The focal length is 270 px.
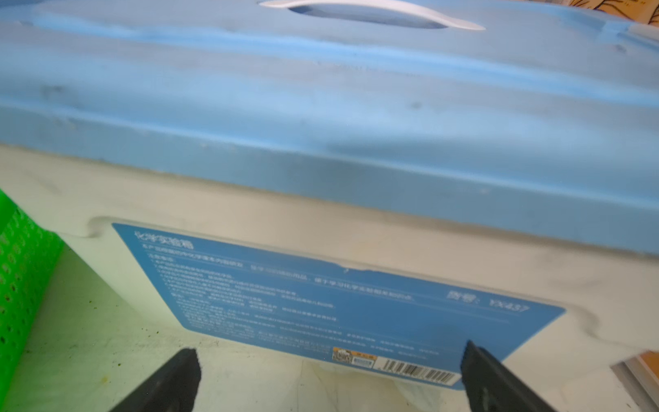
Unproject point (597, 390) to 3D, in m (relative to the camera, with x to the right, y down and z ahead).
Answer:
(0.186, 0.119, 0.189)

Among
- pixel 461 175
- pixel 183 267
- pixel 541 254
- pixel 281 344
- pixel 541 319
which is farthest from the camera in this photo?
pixel 281 344

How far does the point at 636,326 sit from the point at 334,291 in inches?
3.86

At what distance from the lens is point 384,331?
12.5 cm

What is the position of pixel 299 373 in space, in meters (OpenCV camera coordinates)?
(-0.020, 0.103, 0.183)

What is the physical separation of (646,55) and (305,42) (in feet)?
0.438

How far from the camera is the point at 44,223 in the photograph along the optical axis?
119 mm

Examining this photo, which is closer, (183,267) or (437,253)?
(437,253)

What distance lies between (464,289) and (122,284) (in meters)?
0.171

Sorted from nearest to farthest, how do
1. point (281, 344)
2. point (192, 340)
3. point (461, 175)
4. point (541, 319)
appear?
point (461, 175) → point (541, 319) → point (281, 344) → point (192, 340)

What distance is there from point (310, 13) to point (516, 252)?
0.122 m

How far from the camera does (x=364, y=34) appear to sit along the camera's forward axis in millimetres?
94

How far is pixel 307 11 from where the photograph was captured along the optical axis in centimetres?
13.0

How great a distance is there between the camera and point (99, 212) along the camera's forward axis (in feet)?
0.341

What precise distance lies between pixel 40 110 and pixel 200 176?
37 millimetres

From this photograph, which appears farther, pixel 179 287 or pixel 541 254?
pixel 179 287

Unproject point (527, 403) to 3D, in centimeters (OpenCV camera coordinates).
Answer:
(4.7, 4.4, 6.5)

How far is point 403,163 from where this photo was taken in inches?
2.03

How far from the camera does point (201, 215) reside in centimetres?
9.2

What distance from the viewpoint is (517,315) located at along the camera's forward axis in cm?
9.6

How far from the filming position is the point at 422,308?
10.5 centimetres

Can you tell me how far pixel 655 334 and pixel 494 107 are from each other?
0.097 meters

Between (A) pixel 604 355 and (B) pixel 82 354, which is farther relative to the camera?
(B) pixel 82 354
